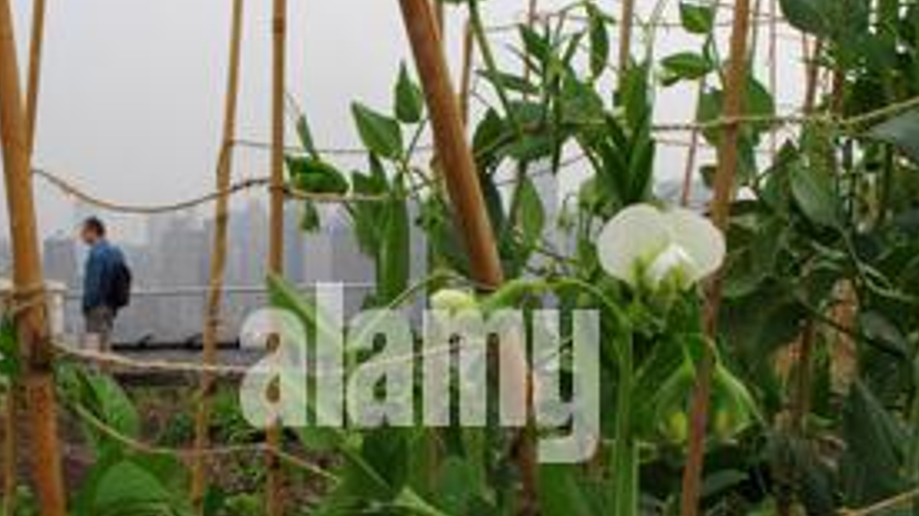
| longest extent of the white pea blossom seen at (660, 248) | 1.6 inches |
